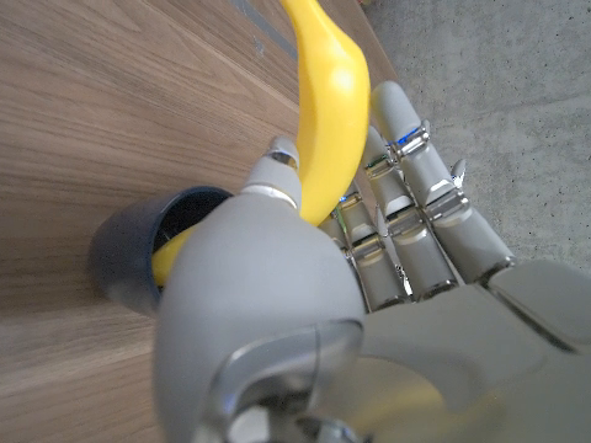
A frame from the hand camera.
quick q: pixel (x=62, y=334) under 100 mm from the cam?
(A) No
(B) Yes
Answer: A
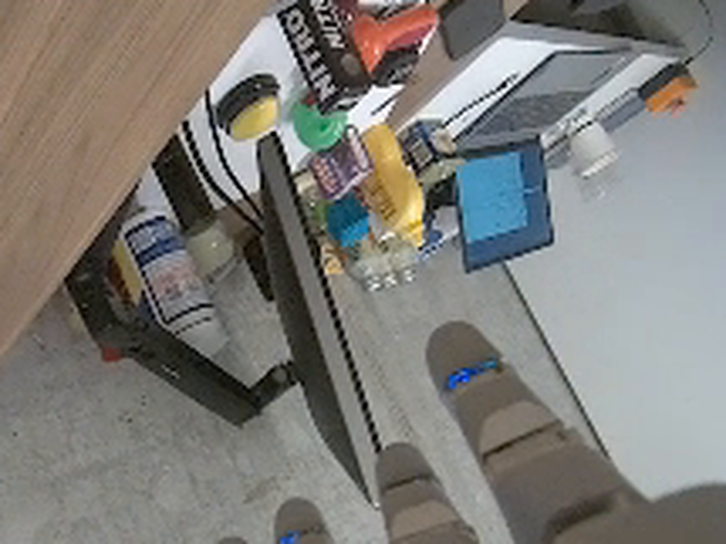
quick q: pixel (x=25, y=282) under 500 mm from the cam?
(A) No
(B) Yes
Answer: A
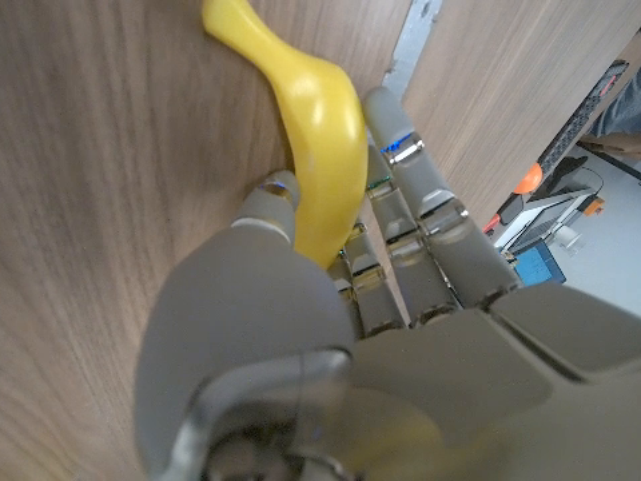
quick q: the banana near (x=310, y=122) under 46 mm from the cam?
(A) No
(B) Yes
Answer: A
